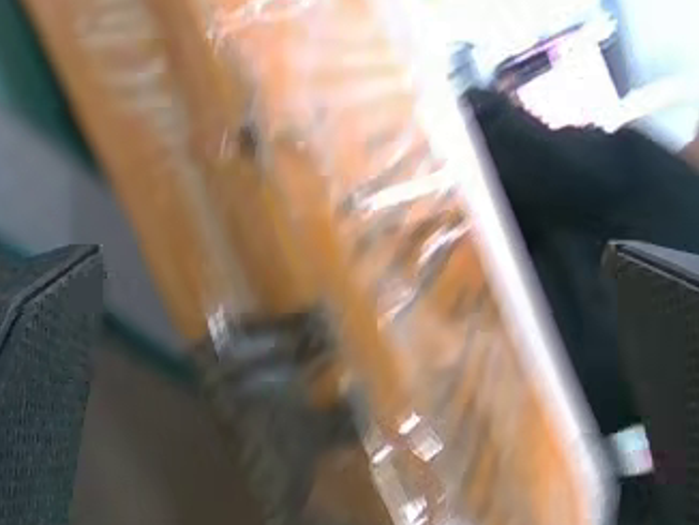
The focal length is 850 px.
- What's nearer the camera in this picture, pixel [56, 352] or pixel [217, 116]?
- It looks like pixel [56, 352] is nearer.
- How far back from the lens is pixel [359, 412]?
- Around 11.9 cm.
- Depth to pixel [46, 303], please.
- I'd estimate 8.0 cm.
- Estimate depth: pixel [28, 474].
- Around 7.5 cm.
